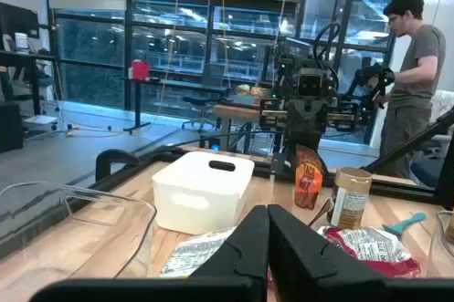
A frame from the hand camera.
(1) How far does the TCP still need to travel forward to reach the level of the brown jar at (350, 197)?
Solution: Only counting the approach direction, the brown jar at (350, 197) is forward of the fingertip plane by 347 millimeters.
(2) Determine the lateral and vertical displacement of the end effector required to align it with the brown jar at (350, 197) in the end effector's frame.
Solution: The in-plane displacement from the gripper axis to the brown jar at (350, 197) amounts to 166 millimeters to the right and 159 millimeters down.
